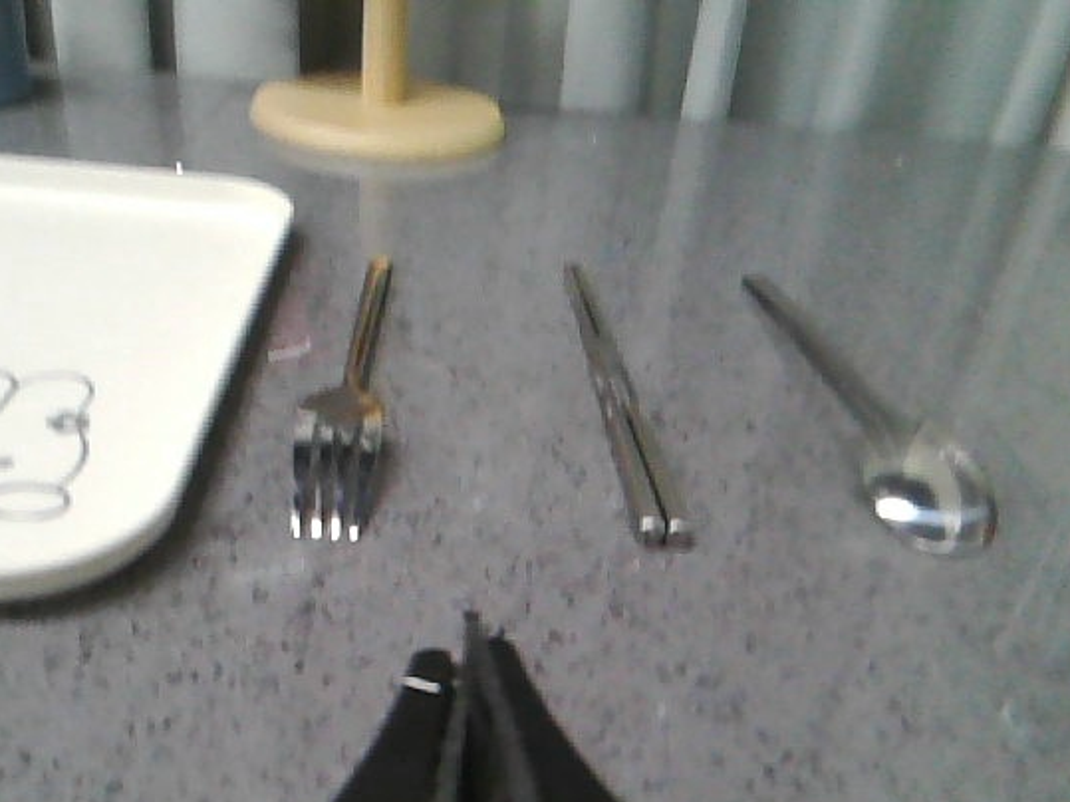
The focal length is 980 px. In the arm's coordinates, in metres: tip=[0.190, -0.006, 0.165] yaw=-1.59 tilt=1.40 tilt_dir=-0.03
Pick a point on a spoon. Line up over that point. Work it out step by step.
Spoon: at (926, 487)
Going straight down, the gripper lands: below the image
Offset right in the image ≈ 0.134 m
Offset up in the image ≈ 0.154 m
Image right, in the arm's axes = (cos(yaw), sin(yaw)) = (cos(-1.59), sin(-1.59)) = (-0.019, -1.000)
Image up, in the arm's axes = (-sin(yaw), cos(yaw)) = (1.000, -0.019)
Move = offset right × image right + offset up × image up = 0.134 × (-0.019, -1.000) + 0.154 × (1.000, -0.019) = (0.151, -0.137) m
Goal = tip + move = (0.190, -0.006) + (0.151, -0.137) = (0.341, -0.143) m
Length of the move = √(0.151² + (-0.137)²) = 0.204 m
Lined up already (within 0.02 m)? 0.204 ≥ 0.02, so no
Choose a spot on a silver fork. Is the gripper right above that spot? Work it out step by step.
Silver fork: at (340, 425)
Going straight down, the gripper lands: below the image
Offset right in the image ≈ -0.032 m
Offset up in the image ≈ 0.147 m
Image right, in the arm's axes = (cos(yaw), sin(yaw)) = (cos(-1.59), sin(-1.59)) = (-0.019, -1.000)
Image up, in the arm's axes = (-sin(yaw), cos(yaw)) = (1.000, -0.019)
Move = offset right × image right + offset up × image up = -0.032 × (-0.019, -1.000) + 0.147 × (1.000, -0.019) = (0.148, 0.029) m
Goal = tip + move = (0.190, -0.006) + (0.148, 0.029) = (0.338, 0.023) m
Length of the move = √(0.148² + 0.029²) = 0.151 m
Lined up (within 0.02 m)? 0.151 ≥ 0.02, so no
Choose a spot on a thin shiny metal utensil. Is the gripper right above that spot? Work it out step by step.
Thin shiny metal utensil: at (658, 515)
Going straight down, the gripper lands: below the image
Offset right in the image ≈ 0.053 m
Offset up in the image ≈ 0.129 m
Image right, in the arm's axes = (cos(yaw), sin(yaw)) = (cos(-1.59), sin(-1.59)) = (-0.019, -1.000)
Image up, in the arm's axes = (-sin(yaw), cos(yaw)) = (1.000, -0.019)
Move = offset right × image right + offset up × image up = 0.053 × (-0.019, -1.000) + 0.129 × (1.000, -0.019) = (0.128, -0.055) m
Goal = tip + move = (0.190, -0.006) + (0.128, -0.055) = (0.318, -0.061) m
Length of the move = √(0.128² + (-0.055)²) = 0.139 m
Lined up (within 0.02 m)? 0.139 ≥ 0.02, so no
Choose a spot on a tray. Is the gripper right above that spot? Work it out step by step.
Tray: at (34, 318)
Going straight down, the gripper lands: below the image
Offset right in the image ≈ -0.141 m
Offset up in the image ≈ 0.222 m
Image right, in the arm's axes = (cos(yaw), sin(yaw)) = (cos(-1.59), sin(-1.59)) = (-0.019, -1.000)
Image up, in the arm's axes = (-sin(yaw), cos(yaw)) = (1.000, -0.019)
Move = offset right × image right + offset up × image up = -0.141 × (-0.019, -1.000) + 0.222 × (1.000, -0.019) = (0.225, 0.137) m
Goal = tip + move = (0.190, -0.006) + (0.225, 0.137) = (0.415, 0.131) m
Length of the move = √(0.225² + 0.137²) = 0.263 m
Lined up (within 0.02 m)? 0.263 ≥ 0.02, so no
